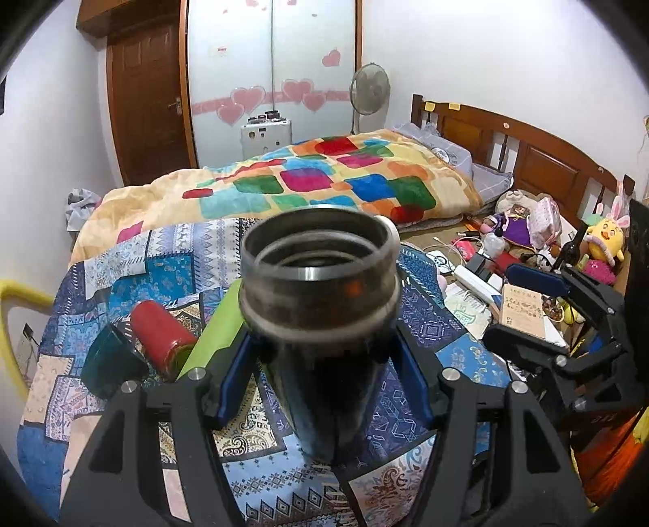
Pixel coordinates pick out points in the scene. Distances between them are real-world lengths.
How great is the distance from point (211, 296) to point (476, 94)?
156.4 centimetres

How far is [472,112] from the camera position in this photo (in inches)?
40.81

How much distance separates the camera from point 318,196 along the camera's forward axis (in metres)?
0.728

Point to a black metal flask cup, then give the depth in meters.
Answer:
(319, 284), 0.069 meters

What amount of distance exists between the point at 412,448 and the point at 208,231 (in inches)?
21.47

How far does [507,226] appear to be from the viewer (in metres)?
0.793

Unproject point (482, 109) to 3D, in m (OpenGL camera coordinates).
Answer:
(0.881, 0.848, -0.991)

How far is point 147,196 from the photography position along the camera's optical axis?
0.660m

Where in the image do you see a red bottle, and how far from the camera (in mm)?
[160, 337], 222 mm

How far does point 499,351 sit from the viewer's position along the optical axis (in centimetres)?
10.4

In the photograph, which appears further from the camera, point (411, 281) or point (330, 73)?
point (330, 73)

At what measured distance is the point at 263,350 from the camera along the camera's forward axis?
0.291 feet

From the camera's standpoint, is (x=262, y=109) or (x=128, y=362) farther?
(x=262, y=109)

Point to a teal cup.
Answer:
[110, 365]

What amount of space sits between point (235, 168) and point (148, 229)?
59.7 centimetres

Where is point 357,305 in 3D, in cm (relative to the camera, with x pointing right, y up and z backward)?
(1.0, -1.4, -7.6)

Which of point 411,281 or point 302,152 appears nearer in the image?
point 411,281

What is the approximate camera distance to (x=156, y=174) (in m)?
2.119

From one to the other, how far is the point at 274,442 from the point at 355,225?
8.43 inches

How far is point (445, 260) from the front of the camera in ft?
2.307

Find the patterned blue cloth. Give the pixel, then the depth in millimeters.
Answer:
(422, 324), 305 millimeters
